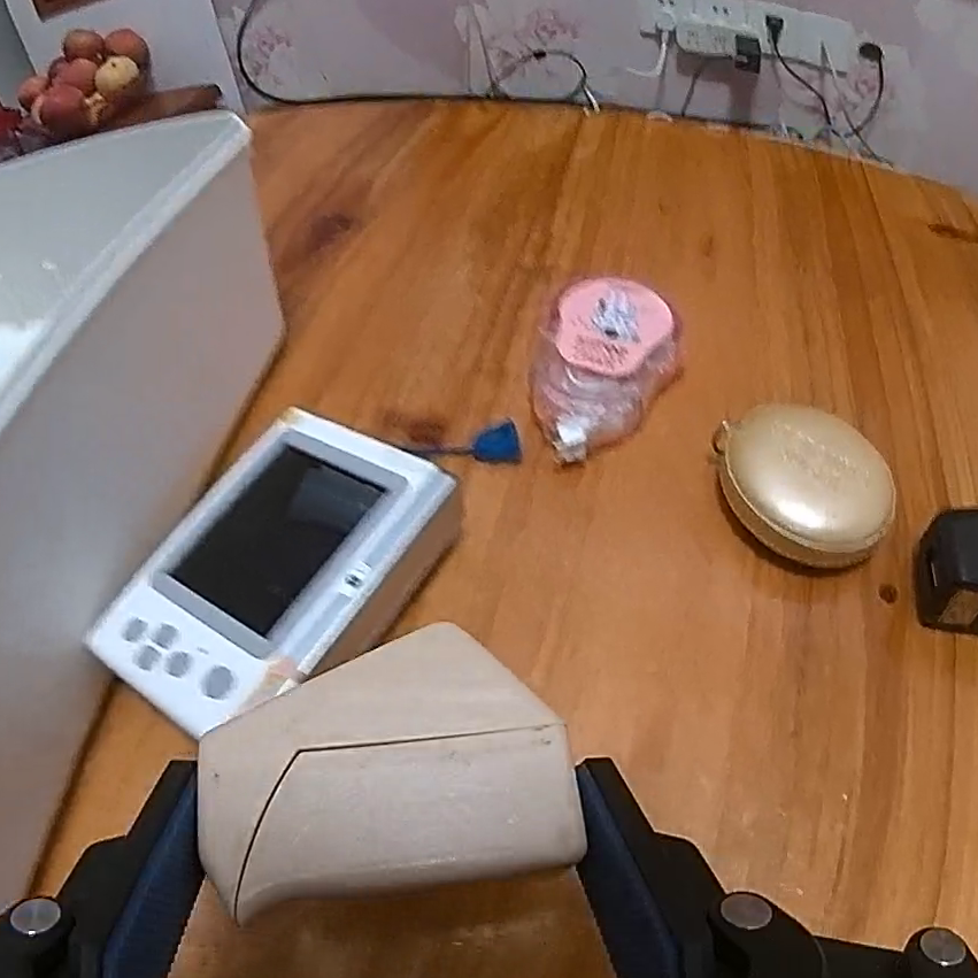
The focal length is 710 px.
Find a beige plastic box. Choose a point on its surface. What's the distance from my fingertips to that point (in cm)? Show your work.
Where the fingertips would meet: pixel (400, 785), depth ≈ 12.9 cm
Beige plastic box: pixel (395, 778), depth ≈ 10.6 cm
Ahead = object depth − fingertip depth = 10.6 − 12.9 = -2.3 cm
Right of the fingertips ≈ -0.1 cm
Down from the fingertips ≈ -0.8 cm
Distance = √(ahead² + right² + down²) = √((-2.3)² + (-0.1)² + (-0.8)²) = 2.4 cm
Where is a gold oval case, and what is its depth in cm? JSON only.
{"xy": [803, 485], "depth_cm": 17.2}
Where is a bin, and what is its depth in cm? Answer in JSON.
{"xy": [108, 330], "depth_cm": 15.4}
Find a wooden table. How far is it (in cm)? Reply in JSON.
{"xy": [729, 813], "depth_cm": 14.9}
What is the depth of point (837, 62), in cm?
70.8
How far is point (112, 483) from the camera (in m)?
0.172
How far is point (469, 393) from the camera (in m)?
0.230
